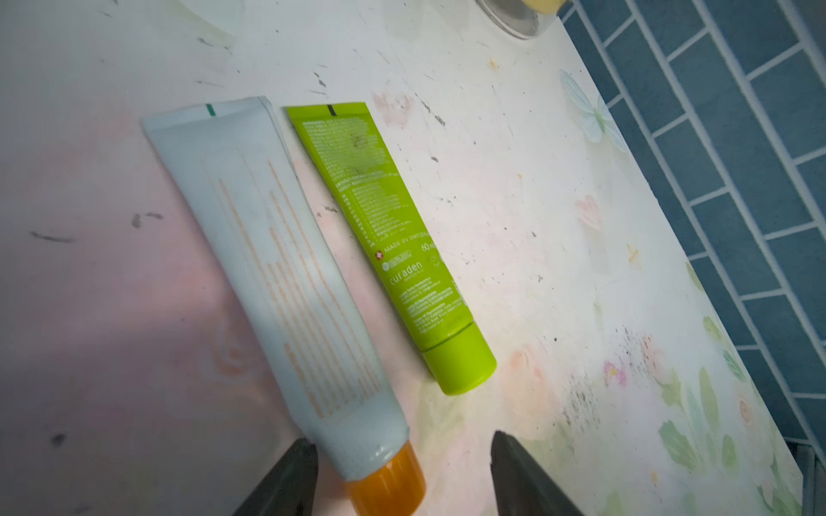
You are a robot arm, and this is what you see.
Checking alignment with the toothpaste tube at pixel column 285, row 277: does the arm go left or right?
left
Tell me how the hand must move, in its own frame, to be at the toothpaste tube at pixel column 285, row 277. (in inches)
left by 1.8 inches / up by 1.4 inches / forward by 1.4 inches
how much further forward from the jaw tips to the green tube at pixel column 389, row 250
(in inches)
2.5 inches
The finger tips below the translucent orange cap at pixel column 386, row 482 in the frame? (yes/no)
no
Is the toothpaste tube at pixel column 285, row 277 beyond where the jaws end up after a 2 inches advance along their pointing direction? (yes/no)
no
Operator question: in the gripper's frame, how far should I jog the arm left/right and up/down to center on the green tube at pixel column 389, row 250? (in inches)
left by 0.3 inches / up by 1.3 inches
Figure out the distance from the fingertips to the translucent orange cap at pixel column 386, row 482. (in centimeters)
1.8 centimeters
